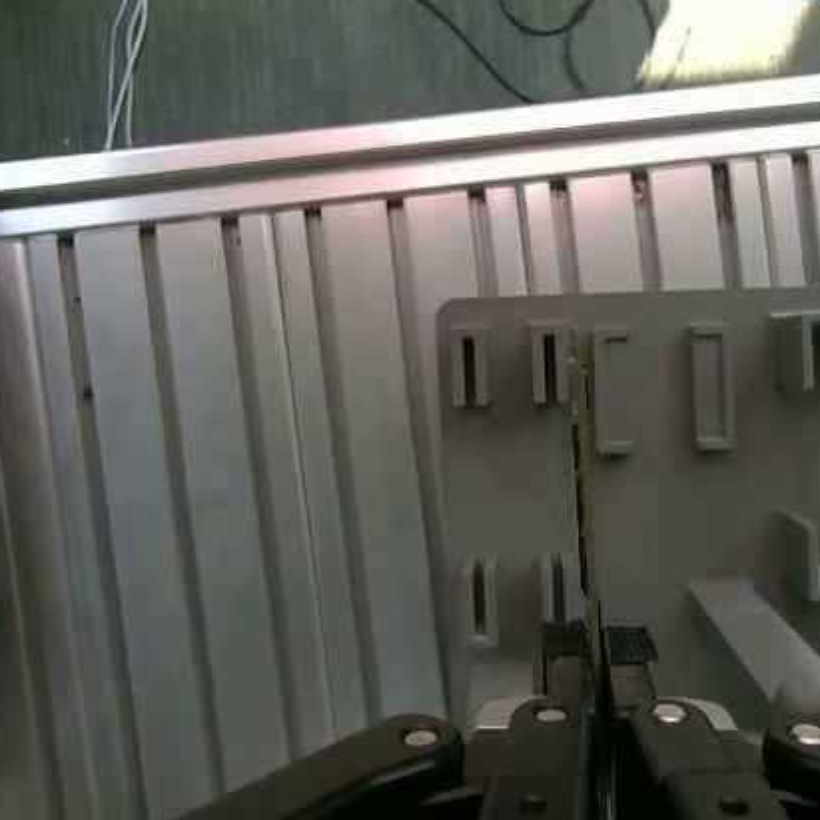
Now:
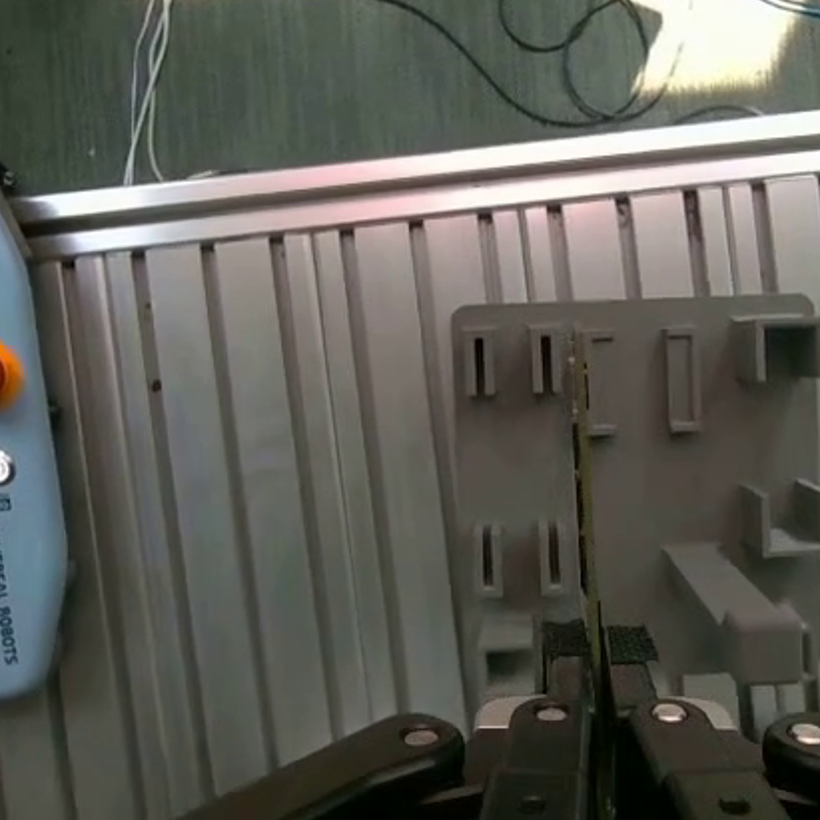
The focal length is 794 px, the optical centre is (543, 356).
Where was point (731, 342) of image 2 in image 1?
[768, 342]
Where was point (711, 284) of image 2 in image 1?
[744, 273]
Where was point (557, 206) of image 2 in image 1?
[562, 182]
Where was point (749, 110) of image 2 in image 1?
hidden
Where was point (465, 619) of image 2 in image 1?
[454, 669]
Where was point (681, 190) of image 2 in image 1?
[709, 163]
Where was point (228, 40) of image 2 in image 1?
[211, 23]
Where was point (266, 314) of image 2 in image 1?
[217, 309]
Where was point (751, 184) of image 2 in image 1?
[791, 156]
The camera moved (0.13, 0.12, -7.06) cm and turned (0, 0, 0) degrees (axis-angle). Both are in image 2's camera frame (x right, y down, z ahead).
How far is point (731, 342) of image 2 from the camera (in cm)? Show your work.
Same point in image 1: (768, 342)
Lens distortion: small
Corrected for the turn = (768, 342) rotated by (0, 0, 0) degrees = (768, 342)
Disparity in x = 768 - 731 = 37 px
Pixels from centre = 768 - 543 = 225 px
Depth = (focal length * move right - pixels from centre * move ahead) / disparity = (794 * 0.13 - 225 * (-7.06)) / 37 = (103.22 - (-1588.5)) / 37 = 1691.72 / 37 = 45.7 cm
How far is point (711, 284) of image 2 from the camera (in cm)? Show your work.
Same point in image 1: (744, 273)
Lens distortion: small
Corrected for the turn = (744, 273) rotated by (0, 0, 0) degrees = (744, 273)
Disparity in x = 744 - 711 = 33 px
Pixels from centre = 744 - 543 = 201 px
Depth = (focal length * move right - pixels from centre * move ahead) / disparity = (794 * 0.13 - 201 * (-7.06)) / 33 = (103.22 - (-1419.06)) / 33 = 1522.28 / 33 = 46.1 cm
